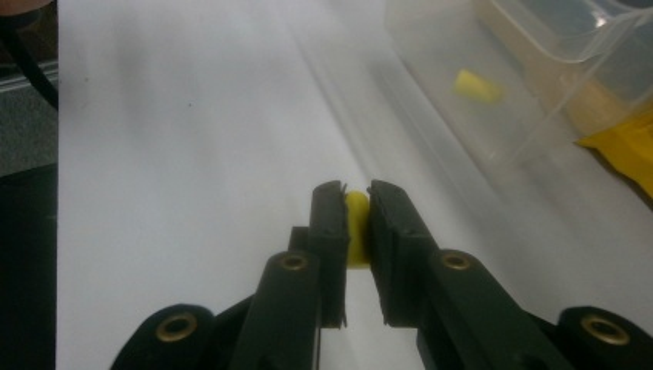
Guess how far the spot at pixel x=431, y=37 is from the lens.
0.227 m
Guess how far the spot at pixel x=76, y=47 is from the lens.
0.216 m
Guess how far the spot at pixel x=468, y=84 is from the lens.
0.207 m
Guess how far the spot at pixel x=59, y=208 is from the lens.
0.163 m
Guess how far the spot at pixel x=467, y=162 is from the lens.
0.183 m
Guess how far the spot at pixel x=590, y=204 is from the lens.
0.174 m
